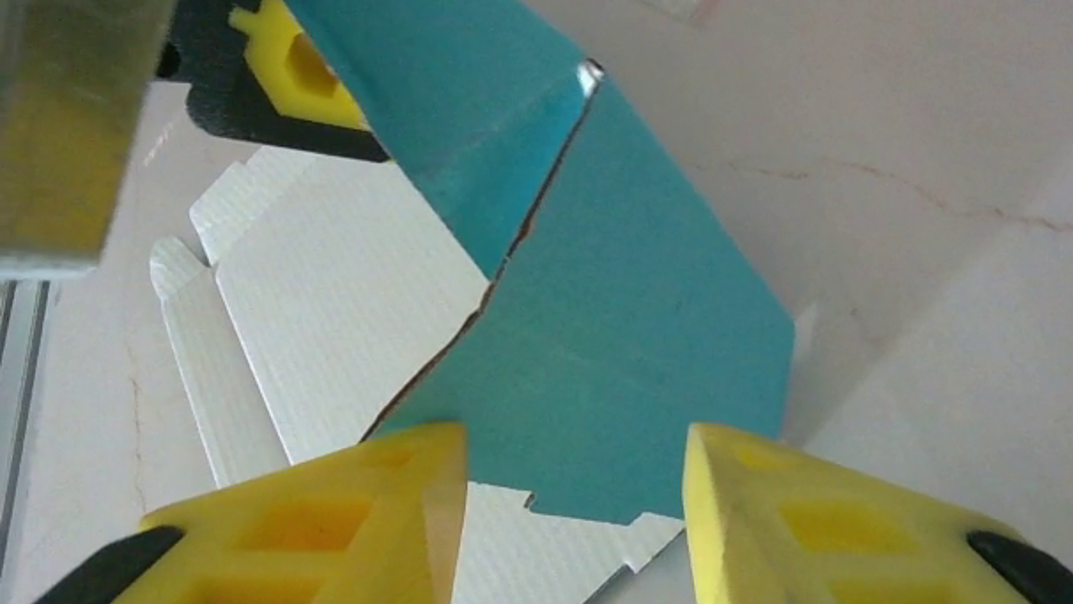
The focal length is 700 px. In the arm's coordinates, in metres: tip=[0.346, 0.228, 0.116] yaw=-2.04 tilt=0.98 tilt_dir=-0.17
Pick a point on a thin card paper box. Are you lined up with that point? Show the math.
Thin card paper box: at (624, 326)
Spot straight below the gripper: (672, 481)
Offset right in the picture ≈ 0.005 m, ignoring height (the point only appears left of the landing spot because of the viewpoint)
Offset up in the picture ≈ 0.019 m
Picture right, in the arm's axes = (cos(yaw), sin(yaw)) = (cos(-2.04), sin(-2.04)) = (-0.452, -0.892)
Picture up, in the arm's axes = (-sin(yaw), cos(yaw)) = (0.892, -0.452)
Move = offset right * picture right + offset up * picture up = 0.005 * (-0.452, -0.892) + 0.019 * (0.892, -0.452) = (0.015, -0.013) m
Goal = tip + move = (0.346, 0.228) + (0.015, -0.013) = (0.361, 0.215) m
Length of the move = sqrt(0.015^2 + (-0.013)^2) = 0.01985 m
Lined up (within 0.02 m)? 0.01985 < 0.02, so yes
